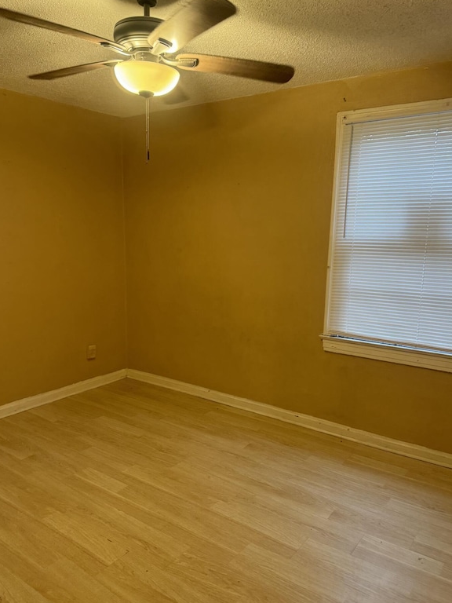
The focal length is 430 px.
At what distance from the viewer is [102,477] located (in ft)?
8.34

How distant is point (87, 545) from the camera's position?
1983 millimetres

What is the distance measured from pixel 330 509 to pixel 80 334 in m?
2.59

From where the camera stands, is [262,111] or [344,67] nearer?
[344,67]

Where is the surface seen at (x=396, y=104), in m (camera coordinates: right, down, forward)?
(1.05, -1.22, 2.72)

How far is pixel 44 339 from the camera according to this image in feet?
11.8

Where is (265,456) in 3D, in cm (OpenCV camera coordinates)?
(26, 103, 285)

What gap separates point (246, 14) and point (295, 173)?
1240 millimetres

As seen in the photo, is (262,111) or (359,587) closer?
(359,587)

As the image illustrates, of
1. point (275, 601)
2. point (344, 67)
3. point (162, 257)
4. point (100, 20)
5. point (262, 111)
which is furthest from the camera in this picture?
point (162, 257)

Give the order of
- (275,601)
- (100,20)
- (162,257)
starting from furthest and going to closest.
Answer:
(162,257) > (100,20) > (275,601)

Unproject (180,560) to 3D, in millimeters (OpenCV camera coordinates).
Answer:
(-204, 1169, 1913)

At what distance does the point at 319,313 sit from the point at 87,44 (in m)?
2.21

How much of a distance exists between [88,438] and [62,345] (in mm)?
1028

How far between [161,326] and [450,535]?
2744 mm

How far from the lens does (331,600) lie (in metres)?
1.72

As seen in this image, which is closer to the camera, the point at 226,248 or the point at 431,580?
the point at 431,580

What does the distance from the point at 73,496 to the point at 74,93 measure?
280cm

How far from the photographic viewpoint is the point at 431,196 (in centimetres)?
266

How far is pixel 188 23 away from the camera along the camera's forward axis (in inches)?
59.2

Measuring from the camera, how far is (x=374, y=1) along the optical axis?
192 cm

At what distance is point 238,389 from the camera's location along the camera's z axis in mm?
3616

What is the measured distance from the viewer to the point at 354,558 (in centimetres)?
196
